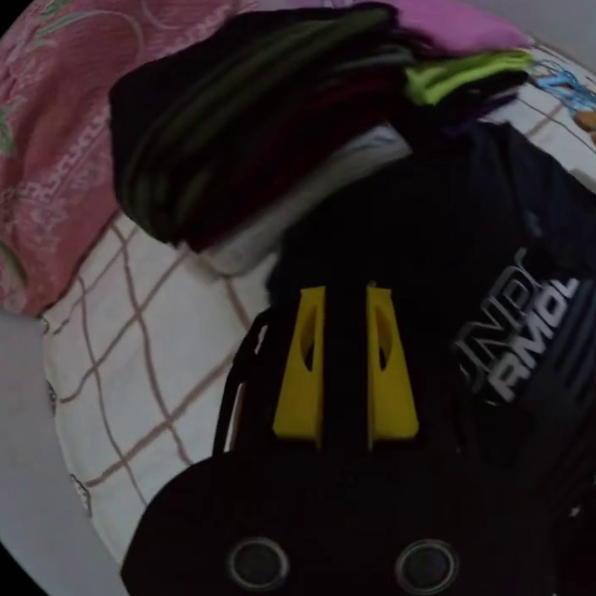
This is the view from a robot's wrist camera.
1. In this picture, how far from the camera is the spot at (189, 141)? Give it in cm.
14.9 centimetres.
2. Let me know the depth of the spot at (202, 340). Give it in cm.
31.9 centimetres.
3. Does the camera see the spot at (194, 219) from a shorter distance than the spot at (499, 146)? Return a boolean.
True
